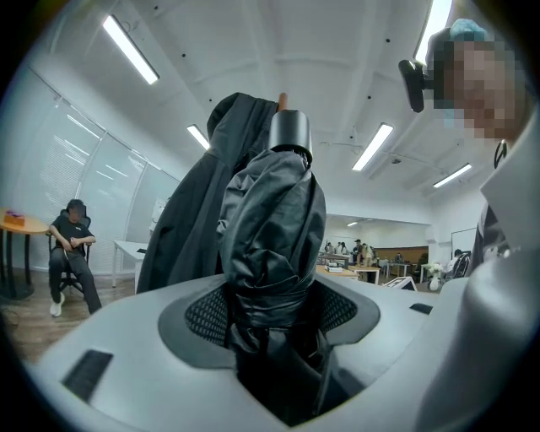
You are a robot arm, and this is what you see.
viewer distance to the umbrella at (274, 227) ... 0.08 meters
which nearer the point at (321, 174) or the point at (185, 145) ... the point at (185, 145)
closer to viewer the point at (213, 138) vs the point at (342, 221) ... the point at (213, 138)
